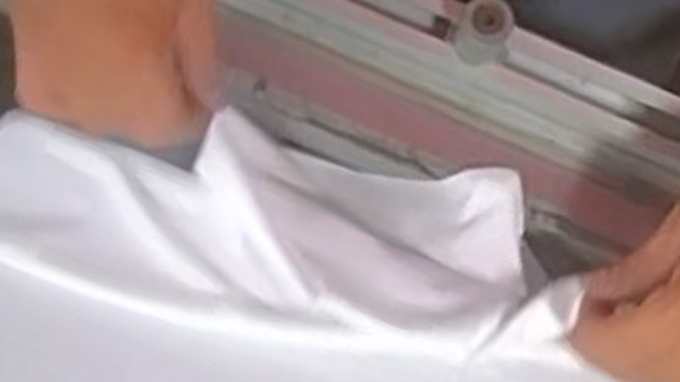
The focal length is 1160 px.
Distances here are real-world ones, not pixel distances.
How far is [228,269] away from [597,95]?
0.210 metres

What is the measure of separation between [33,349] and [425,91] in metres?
0.236

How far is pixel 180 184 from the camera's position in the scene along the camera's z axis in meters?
0.572

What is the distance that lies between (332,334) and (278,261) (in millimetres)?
45

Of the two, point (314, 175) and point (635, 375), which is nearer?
point (635, 375)

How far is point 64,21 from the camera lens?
1.602 feet

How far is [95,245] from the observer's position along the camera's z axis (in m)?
0.559

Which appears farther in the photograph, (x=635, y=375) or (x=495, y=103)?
(x=495, y=103)

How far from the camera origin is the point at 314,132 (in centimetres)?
59.8

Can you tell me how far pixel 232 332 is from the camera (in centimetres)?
55.1

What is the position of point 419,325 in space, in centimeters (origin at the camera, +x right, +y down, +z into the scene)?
(3.8, 6.4, 55.2)

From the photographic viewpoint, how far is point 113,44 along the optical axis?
0.477 metres

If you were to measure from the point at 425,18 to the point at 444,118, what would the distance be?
5.4 centimetres

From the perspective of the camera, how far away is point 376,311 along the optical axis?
0.555 m

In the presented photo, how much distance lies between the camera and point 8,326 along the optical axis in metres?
0.546

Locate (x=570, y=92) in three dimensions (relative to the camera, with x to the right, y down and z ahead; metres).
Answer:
(0.118, -0.050, 0.602)

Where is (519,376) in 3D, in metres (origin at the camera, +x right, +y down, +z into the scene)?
(0.086, 0.089, 0.552)

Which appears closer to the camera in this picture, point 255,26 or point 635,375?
point 635,375

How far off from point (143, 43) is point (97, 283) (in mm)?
134

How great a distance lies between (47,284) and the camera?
1.810 ft

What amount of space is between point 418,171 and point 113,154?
0.502 feet
